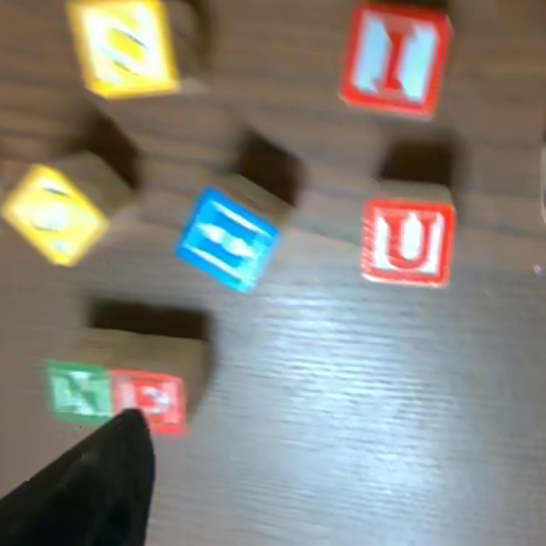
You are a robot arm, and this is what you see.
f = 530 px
For my lab report, what is the width of the blue-framed block at column 228, row 242? In centimeters, please. Reply in plain English.
=> Around 3.2 cm, I'd say.
